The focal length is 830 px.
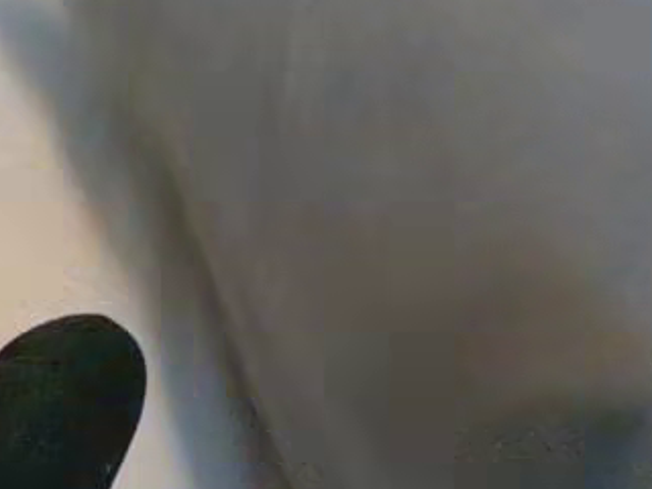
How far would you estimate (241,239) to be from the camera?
0.18 meters

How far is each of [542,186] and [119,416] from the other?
8.3 centimetres

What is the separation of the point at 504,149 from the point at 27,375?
96 mm

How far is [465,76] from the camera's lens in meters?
0.16

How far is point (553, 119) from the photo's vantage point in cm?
15.4

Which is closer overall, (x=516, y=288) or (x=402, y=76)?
(x=516, y=288)

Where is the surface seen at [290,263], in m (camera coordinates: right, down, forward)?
(-0.007, 0.004, 0.161)

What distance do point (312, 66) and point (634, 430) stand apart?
4.06 inches

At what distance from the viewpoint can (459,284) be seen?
0.14 meters

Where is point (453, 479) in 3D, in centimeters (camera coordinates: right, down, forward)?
(1.8, 3.4, 11.8)

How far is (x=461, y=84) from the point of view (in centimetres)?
16.3

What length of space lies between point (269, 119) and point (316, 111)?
0.48 inches

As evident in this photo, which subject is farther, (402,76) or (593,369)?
(402,76)

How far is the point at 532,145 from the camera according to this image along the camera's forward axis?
15.0 cm

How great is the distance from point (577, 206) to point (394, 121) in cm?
4.0

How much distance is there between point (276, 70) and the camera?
0.18 meters

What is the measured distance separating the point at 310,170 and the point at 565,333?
0.06m

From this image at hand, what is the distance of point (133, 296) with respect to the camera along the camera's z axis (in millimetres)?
219

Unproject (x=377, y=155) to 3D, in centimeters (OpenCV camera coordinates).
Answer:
(1.0, -1.6, 15.9)

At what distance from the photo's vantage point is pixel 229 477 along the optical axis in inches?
8.30
